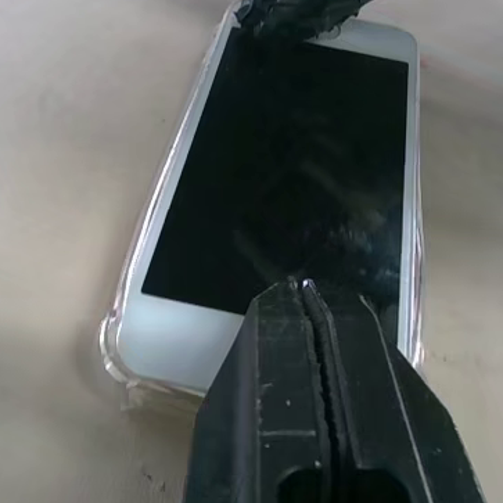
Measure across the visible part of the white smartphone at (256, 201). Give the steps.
Physical size ≈ 5.9 cm
Opposite edges: (152, 200), (419, 203)
Size in pixels = √((419 - 152)² + (203 - 200)²) = 267 px
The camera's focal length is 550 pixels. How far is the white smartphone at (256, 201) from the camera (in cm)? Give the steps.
Depth = focal length × physical size / size in pixels = 550 × 5.9 / 267 = 12.2 cm
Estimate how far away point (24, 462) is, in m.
0.091
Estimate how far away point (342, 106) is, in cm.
13.6
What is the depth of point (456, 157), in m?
0.145
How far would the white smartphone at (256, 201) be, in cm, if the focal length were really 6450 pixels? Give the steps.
Depth = focal length × physical size / size in pixels = 6450 × 5.9 / 267 = 142.5 cm
